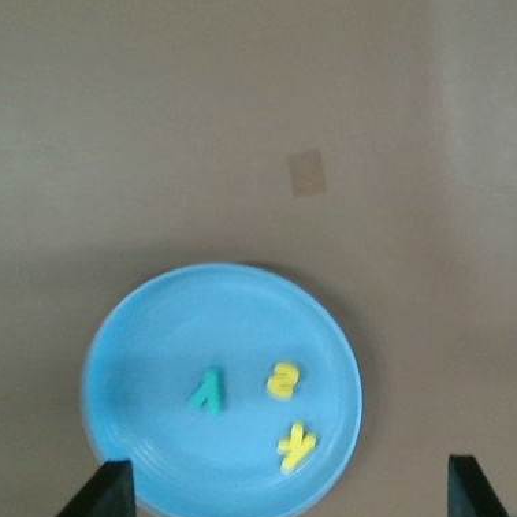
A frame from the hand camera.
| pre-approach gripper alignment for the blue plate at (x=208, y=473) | 3.2 inches to the left, then 4.5 inches down |
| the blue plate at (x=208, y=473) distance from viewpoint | 15.8 inches |
